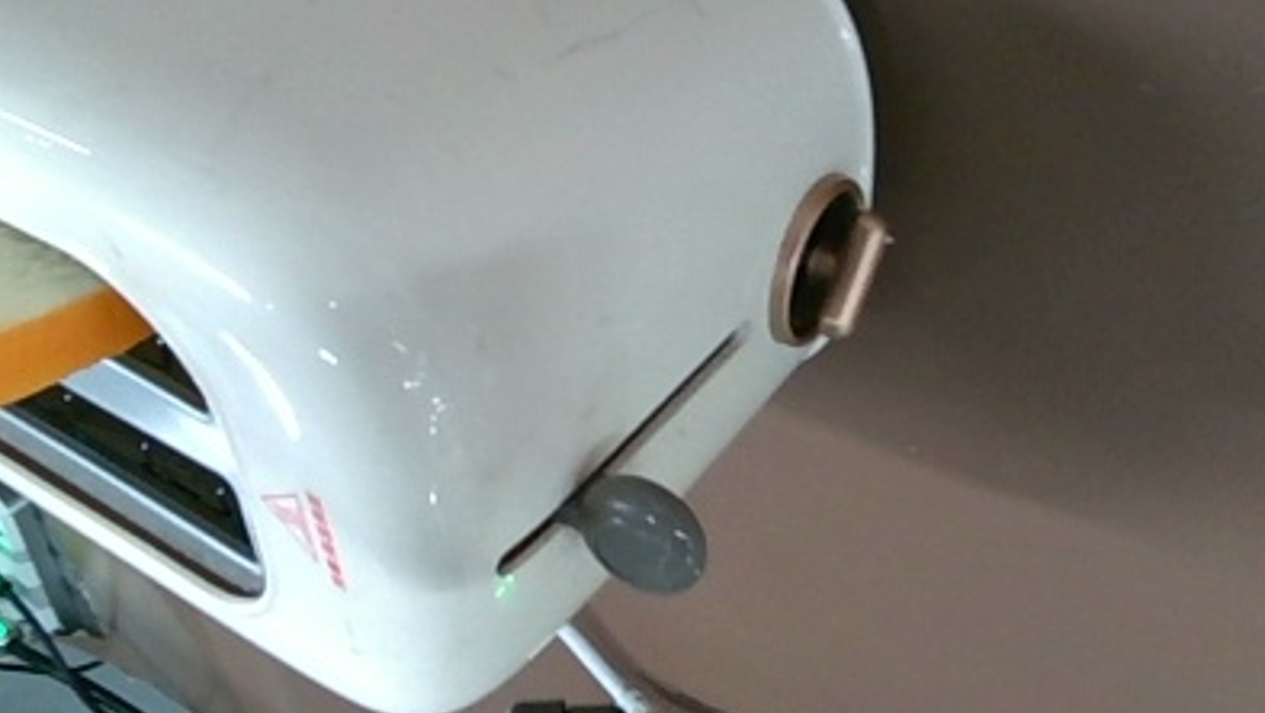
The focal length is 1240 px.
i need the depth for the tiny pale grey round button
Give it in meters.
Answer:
approximately 0.208 metres
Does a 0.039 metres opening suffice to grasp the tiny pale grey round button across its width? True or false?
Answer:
true
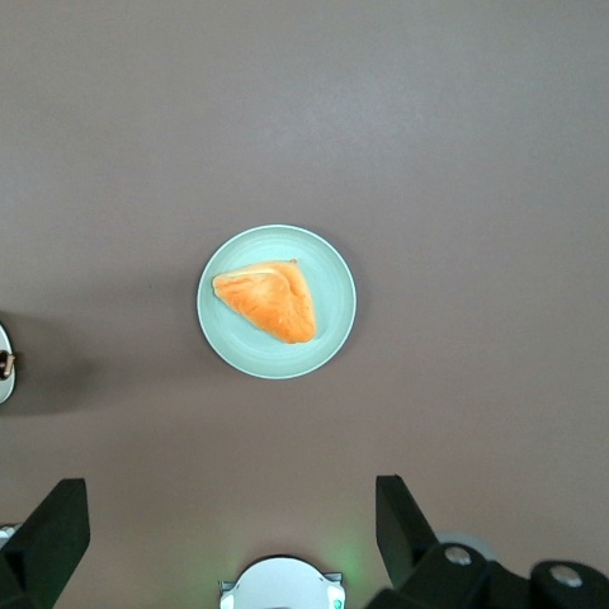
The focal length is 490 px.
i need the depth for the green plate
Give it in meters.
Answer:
approximately 0.635 metres
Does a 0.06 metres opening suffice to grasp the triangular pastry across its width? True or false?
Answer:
false
